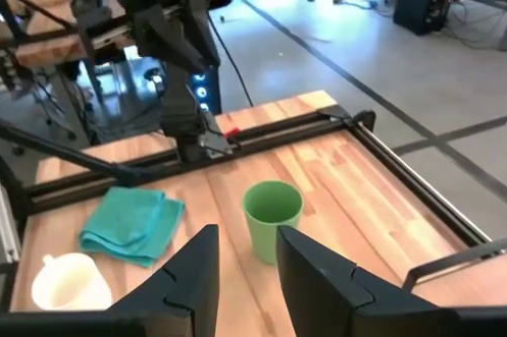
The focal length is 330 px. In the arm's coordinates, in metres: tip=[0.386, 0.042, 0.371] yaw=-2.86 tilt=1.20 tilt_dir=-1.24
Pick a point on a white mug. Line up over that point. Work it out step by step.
White mug: at (70, 283)
Where the gripper would land: below the image
Gap right in the image ≈ -0.271 m
Gap up in the image ≈ 0.185 m
Image right, in the arm's axes = (cos(yaw), sin(yaw)) = (cos(-2.86), sin(-2.86)) = (-0.961, -0.278)
Image up, in the arm's axes = (-sin(yaw), cos(yaw)) = (0.278, -0.961)
Move = gap right · image right + gap up · image up = -0.271 · (-0.961, -0.278) + 0.185 · (0.278, -0.961) = (0.312, -0.102) m
Target = tip + move = (0.386, 0.042) + (0.312, -0.102) = (0.698, -0.060) m
Length of the move = √(0.312² + (-0.102)²) = 0.328 m
Lined up before moving (within 0.02 m)? 0.328 ≥ 0.02, so no
